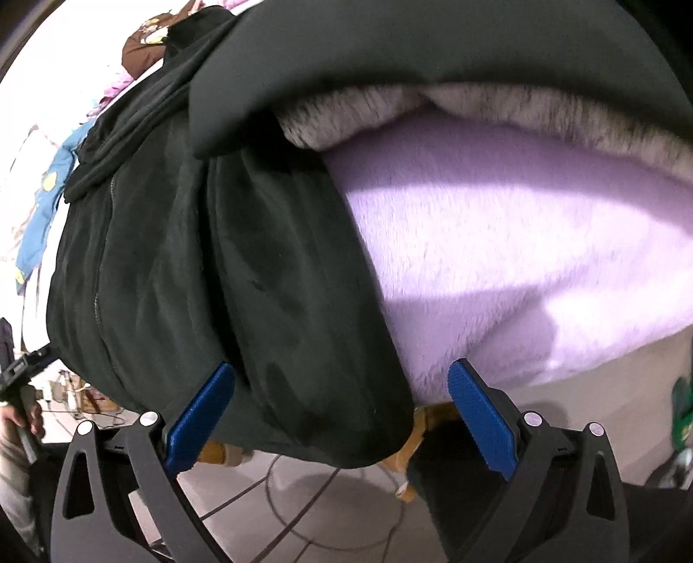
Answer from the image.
Would point x=486, y=228 be farther from the viewpoint than point x=219, y=213?
no
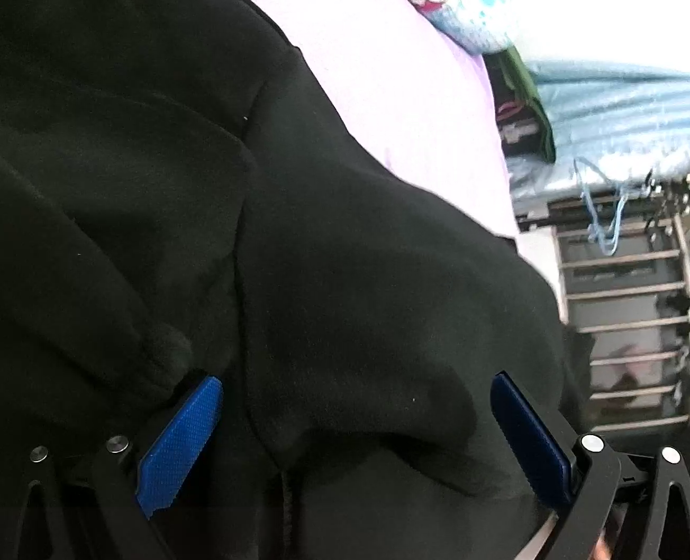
Would point x=270, y=168 be farther from the viewpoint than point x=316, y=24?
no
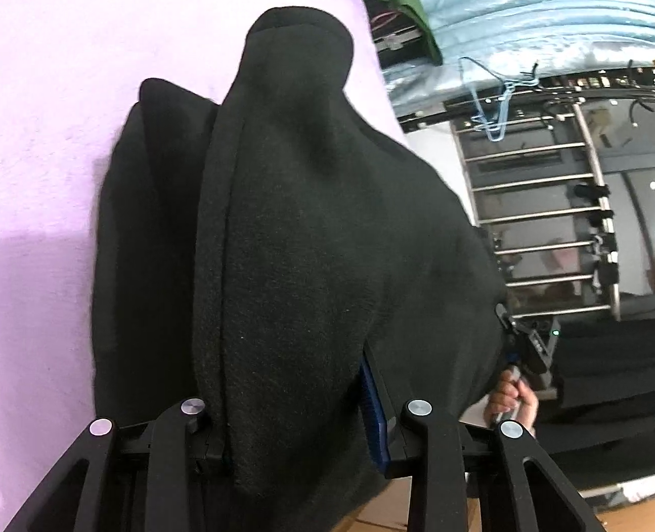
Would point x=230, y=57 be farther from the viewpoint than point x=488, y=128?
no
